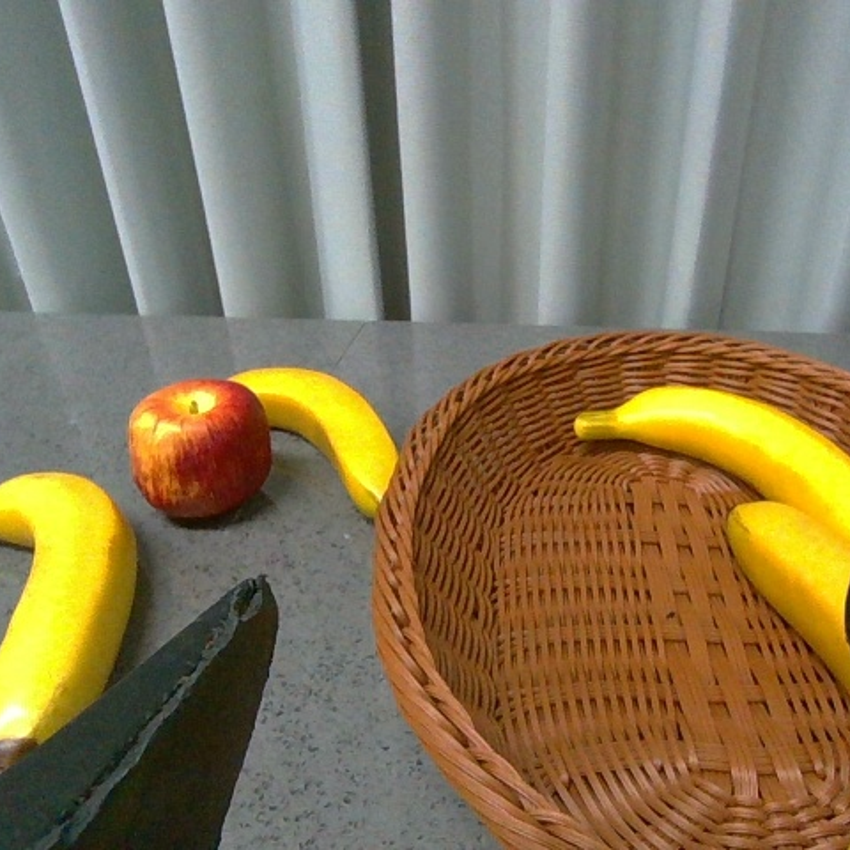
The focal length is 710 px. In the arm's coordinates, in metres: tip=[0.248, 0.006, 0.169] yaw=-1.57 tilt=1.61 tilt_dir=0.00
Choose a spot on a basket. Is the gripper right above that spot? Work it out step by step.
Basket: at (590, 668)
Spot straight below the gripper: below the picture
Gap right in the picture ≈ 0.030 m
Gap up in the picture ≈ 0.124 m
Picture right, in the arm's axes = (cos(yaw), sin(yaw)) = (cos(-1.57), sin(-1.57)) = (0.001, -1.000)
Picture up, in the arm's axes = (-sin(yaw), cos(yaw)) = (1.000, 0.001)
Move = gap right × picture right + gap up × picture up = 0.030 × (0.001, -1.000) + 0.124 × (1.000, 0.001) = (0.124, -0.030) m
Target = tip + move = (0.248, 0.006) + (0.124, -0.030) = (0.372, -0.024) m
Distance to move = √(0.124² + (-0.030)²) = 0.128 m
Lined up (within 0.02 m)? 0.128 ≥ 0.02, so no
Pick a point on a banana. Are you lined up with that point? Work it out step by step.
Banana: at (307, 402)
Spot straight below the gripper: below the picture
Gap right in the picture ≈ -0.116 m
Gap up in the picture ≈ 0.304 m
Picture right, in the arm's axes = (cos(yaw), sin(yaw)) = (cos(-1.57), sin(-1.57)) = (0.001, -1.000)
Picture up, in the arm's axes = (-sin(yaw), cos(yaw)) = (1.000, 0.001)
Move = gap right × picture right + gap up × picture up = -0.116 × (0.001, -1.000) + 0.304 × (1.000, 0.001) = (0.304, 0.116) m
Target = tip + move = (0.248, 0.006) + (0.304, 0.116) = (0.552, 0.122) m
Distance to move = √(0.304² + 0.116²) = 0.325 m
Lined up (within 0.02 m)? 0.325 ≥ 0.02, so no
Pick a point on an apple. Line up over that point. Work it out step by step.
Apple: at (200, 450)
Spot straight below the gripper: below the picture
Gap right in the picture ≈ -0.151 m
Gap up in the picture ≈ 0.228 m
Picture right, in the arm's axes = (cos(yaw), sin(yaw)) = (cos(-1.57), sin(-1.57)) = (0.001, -1.000)
Picture up, in the arm's axes = (-sin(yaw), cos(yaw)) = (1.000, 0.001)
Move = gap right × picture right + gap up × picture up = -0.151 × (0.001, -1.000) + 0.228 × (1.000, 0.001) = (0.228, 0.151) m
Target = tip + move = (0.248, 0.006) + (0.228, 0.151) = (0.476, 0.157) m
Distance to move = √(0.228² + 0.151²) = 0.273 m
Already lined up (within 0.02 m)? 0.273 ≥ 0.02, so no
